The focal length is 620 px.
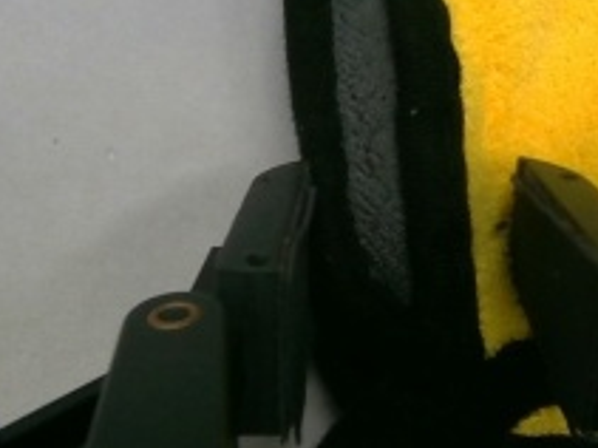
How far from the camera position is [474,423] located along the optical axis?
0.086m

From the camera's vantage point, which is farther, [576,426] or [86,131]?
[86,131]

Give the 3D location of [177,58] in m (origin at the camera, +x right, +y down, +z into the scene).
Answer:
(-0.024, -0.032, 0.120)

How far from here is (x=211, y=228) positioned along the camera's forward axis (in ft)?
0.368

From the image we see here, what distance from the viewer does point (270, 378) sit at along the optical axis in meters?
0.069

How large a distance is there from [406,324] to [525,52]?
0.050 m

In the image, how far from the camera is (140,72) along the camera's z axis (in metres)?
0.119

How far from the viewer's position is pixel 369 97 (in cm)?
9.6

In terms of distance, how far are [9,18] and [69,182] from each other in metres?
0.036

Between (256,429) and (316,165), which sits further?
(316,165)

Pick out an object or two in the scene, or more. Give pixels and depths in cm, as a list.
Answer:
- pivots (174,310): 6.9 cm

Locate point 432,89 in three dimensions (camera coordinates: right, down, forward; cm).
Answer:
(2.1, -2.1, 9.5)

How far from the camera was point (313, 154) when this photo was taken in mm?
96

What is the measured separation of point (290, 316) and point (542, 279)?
0.035 meters

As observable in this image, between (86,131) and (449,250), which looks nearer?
(449,250)

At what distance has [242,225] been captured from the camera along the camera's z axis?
7.9 centimetres

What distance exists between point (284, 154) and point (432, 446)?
0.189ft

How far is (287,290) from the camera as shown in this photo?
0.235 ft
